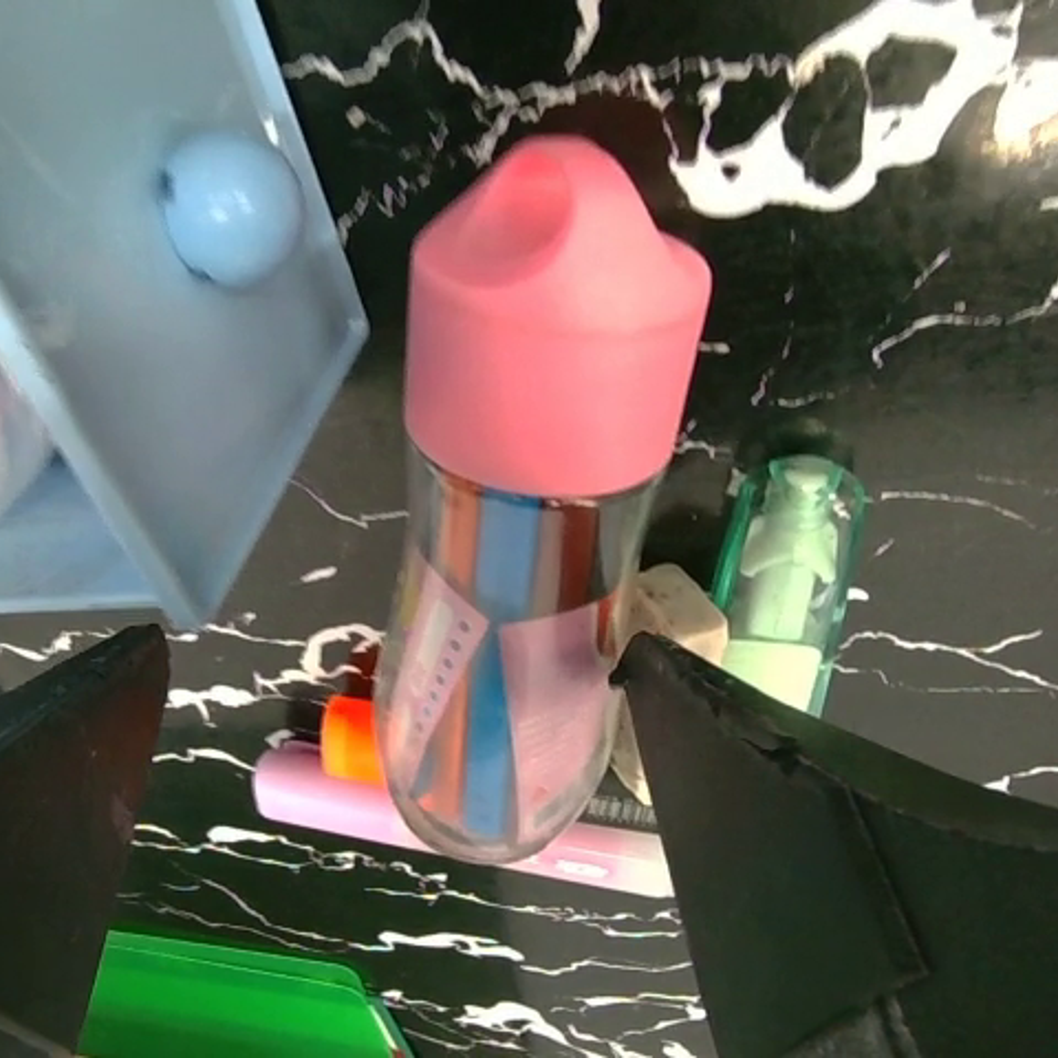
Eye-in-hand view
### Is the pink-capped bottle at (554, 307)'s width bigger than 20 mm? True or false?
true

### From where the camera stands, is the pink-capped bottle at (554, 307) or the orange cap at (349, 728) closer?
the pink-capped bottle

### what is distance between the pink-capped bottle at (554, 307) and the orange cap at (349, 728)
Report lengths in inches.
5.4 in

